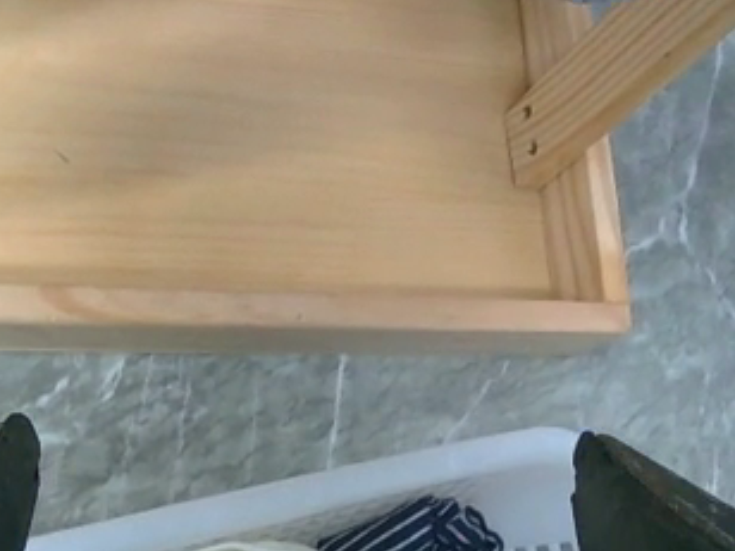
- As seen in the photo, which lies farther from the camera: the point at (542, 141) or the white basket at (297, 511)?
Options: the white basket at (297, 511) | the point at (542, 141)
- the point at (542, 141)
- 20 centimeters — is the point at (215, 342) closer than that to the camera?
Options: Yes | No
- No
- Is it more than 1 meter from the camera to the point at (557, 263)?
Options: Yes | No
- No
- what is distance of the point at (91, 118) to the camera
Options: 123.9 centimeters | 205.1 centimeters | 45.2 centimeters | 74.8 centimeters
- 45.2 centimeters
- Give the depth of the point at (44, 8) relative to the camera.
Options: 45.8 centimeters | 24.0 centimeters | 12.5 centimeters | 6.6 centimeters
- 45.8 centimeters
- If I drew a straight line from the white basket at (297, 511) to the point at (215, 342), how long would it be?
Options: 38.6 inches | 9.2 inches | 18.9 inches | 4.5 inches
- 4.5 inches
